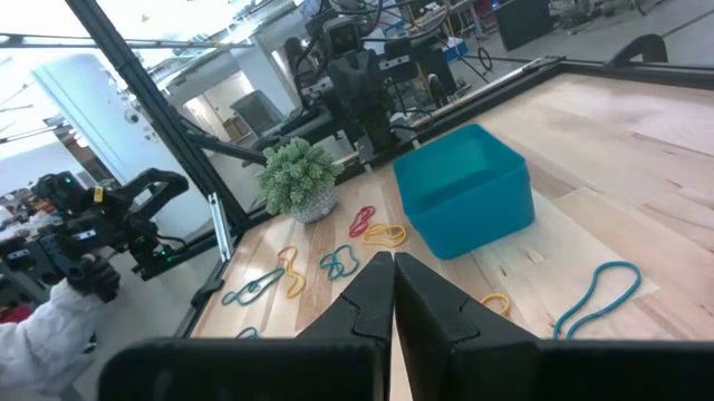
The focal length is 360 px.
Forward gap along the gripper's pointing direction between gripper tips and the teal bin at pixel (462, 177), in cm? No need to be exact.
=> 37 cm.
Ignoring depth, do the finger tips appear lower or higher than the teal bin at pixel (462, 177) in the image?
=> Lower.
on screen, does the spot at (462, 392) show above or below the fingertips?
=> Below.
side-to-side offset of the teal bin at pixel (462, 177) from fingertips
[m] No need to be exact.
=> Right: 0.13 m.
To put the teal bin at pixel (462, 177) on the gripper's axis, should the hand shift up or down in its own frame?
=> Down.
